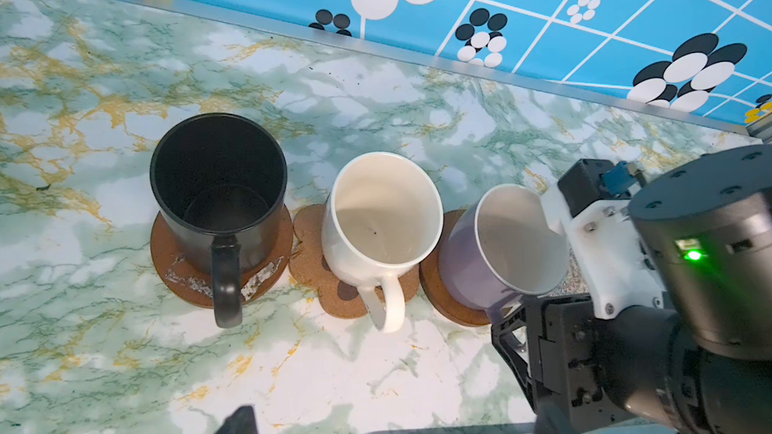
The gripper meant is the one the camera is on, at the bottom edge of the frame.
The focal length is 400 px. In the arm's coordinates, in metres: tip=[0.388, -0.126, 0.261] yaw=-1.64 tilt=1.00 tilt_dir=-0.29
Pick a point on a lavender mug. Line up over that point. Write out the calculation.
Lavender mug: pixel (472, 261)
Spot straight below the gripper: (281, 430)
Offset right in the picture ≈ 0.125 m
Offset up in the picture ≈ 0.110 m
Picture right, in the arm's axes = (cos(yaw), sin(yaw)) = (cos(-1.64), sin(-1.64)) = (-0.069, -0.998)
Picture up, in the arm's axes = (-sin(yaw), cos(yaw)) = (0.998, -0.069)
Move = offset right · picture right + offset up · picture up = 0.125 · (-0.069, -0.998) + 0.110 · (0.998, -0.069) = (0.101, -0.132) m
Target = tip + move = (0.388, -0.126) + (0.101, -0.132) = (0.489, -0.258) m
Length of the move = √(0.101² + (-0.132)²) = 0.166 m
Lined up before the move (within 0.02 m)? 0.166 ≥ 0.02, so no
